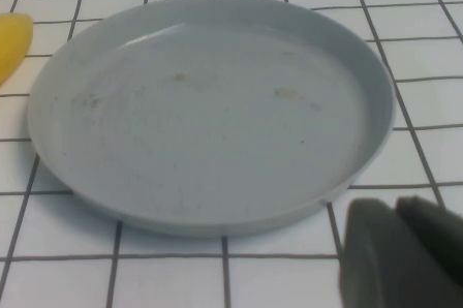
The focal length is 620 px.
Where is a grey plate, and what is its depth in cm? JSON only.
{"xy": [206, 115], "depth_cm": 34.9}
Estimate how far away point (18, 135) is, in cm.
35.4
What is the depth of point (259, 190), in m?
0.30
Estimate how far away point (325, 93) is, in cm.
35.3
